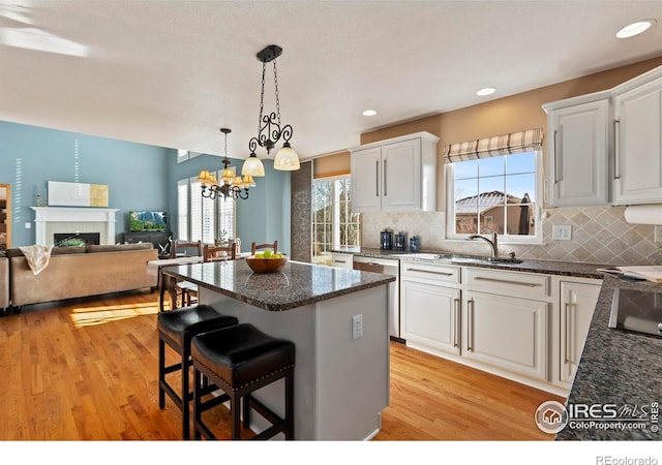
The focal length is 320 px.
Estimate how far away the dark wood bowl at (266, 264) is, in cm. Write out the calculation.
Endpoints: (246, 263), (286, 262)
True span ~ 26.1 cm
Apparent span = sqrt((286 - 246)**2 + (263 - 262)**2) = 40 px
Distance from the camera = focal length * true span / apparent span = 320 * 26.1 / 40 = 208.8 cm
